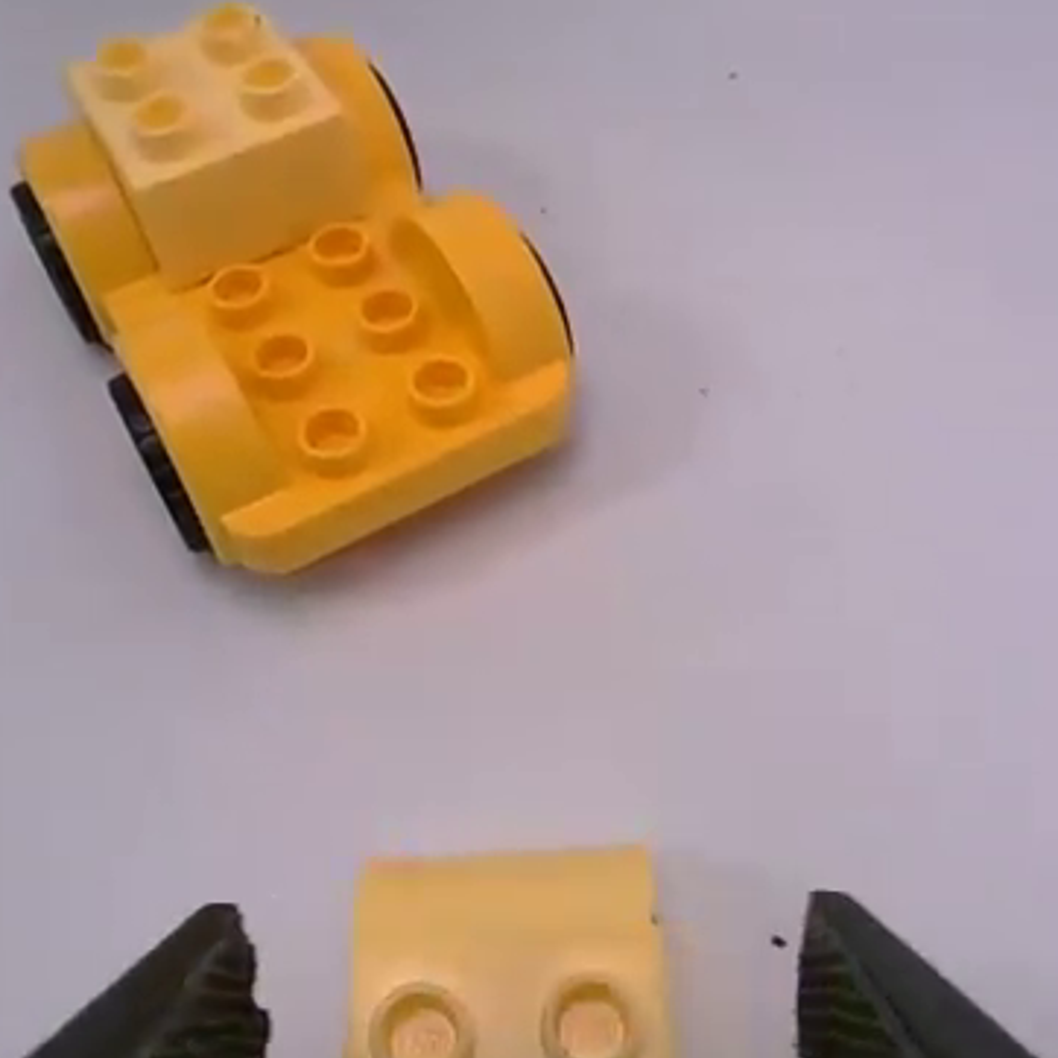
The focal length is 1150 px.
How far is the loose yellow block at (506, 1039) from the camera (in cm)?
10.6
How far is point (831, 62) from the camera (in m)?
0.23
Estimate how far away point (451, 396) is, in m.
0.15
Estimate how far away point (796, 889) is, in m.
0.14
